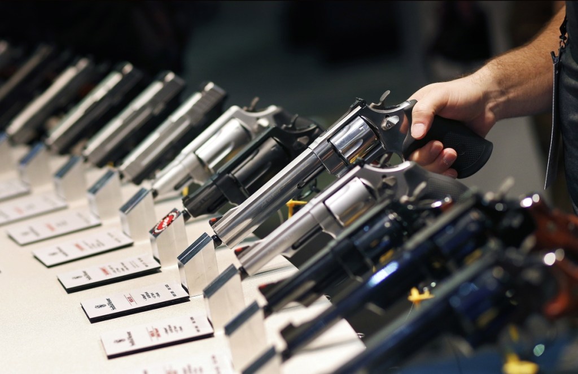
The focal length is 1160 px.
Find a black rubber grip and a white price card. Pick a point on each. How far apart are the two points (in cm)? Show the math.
Black rubber grip: pixel (454, 140), depth ≈ 116.3 cm
White price card: pixel (156, 335), depth ≈ 99.4 cm
Gap across the image ≈ 33.0 cm
Depth gap = 116.3 - 99.4 = 16.9 cm
Distance = √(gap across the image² + depth gap²) = √(33.0² + 16.9²) = 37.1 cm
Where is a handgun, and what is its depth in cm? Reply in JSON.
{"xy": [342, 155], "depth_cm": 112.0}
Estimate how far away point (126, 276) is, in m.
1.150
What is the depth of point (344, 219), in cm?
102.5
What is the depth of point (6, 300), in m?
1.132
